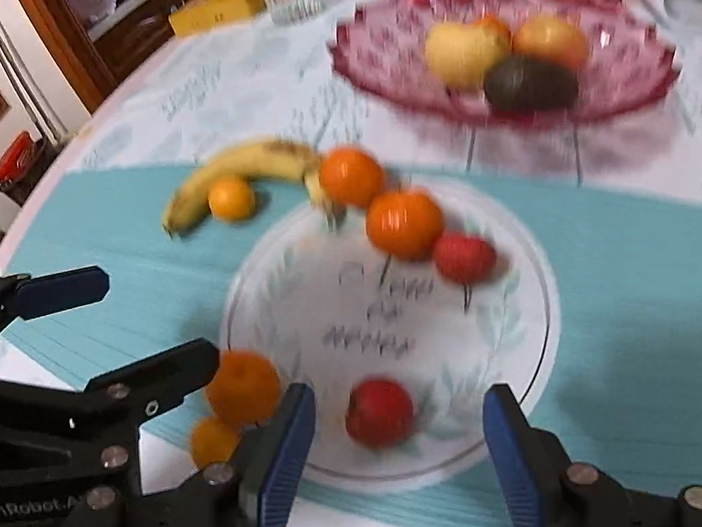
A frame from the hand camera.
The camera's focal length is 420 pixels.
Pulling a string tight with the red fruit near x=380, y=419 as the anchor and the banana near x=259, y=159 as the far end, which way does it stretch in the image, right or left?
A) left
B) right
A
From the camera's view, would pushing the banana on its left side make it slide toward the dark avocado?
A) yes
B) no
A
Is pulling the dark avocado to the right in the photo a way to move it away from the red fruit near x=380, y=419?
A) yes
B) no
A
